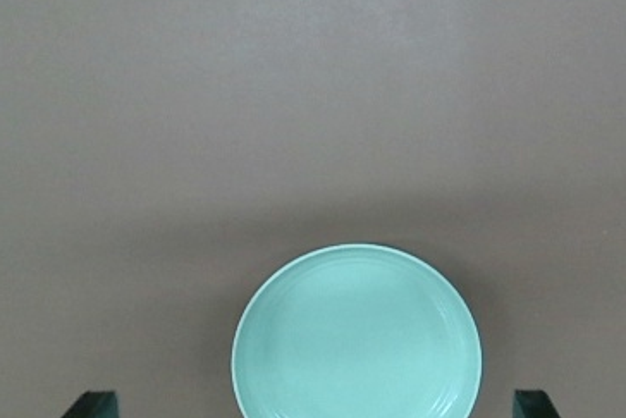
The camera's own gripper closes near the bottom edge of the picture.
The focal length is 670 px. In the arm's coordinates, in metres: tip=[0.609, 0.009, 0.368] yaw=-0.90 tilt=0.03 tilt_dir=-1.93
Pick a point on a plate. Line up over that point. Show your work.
Plate: pixel (356, 348)
Going straight down, the gripper lands at: (338, 177)
Error right in the picture ~ 0.010 m
Error up in the picture ~ -0.140 m
Picture right, in the arm's axes = (cos(yaw), sin(yaw)) = (cos(-0.90), sin(-0.90)) = (0.622, -0.783)
Picture up, in the arm's axes = (-sin(yaw), cos(yaw)) = (0.783, 0.622)
Move = error right * picture right + error up * picture up = 0.010 * (0.622, -0.783) + (-0.140) * (0.783, 0.622) = (-0.103, -0.095) m
New position = tip + move = (0.609, 0.009) + (-0.103, -0.095) = (0.506, -0.086) m
Length of the move = sqrt((-0.103)**2 + (-0.095)**2) = 0.140 m
Lined up already (within 0.02 m)? 0.140 >= 0.02, so no
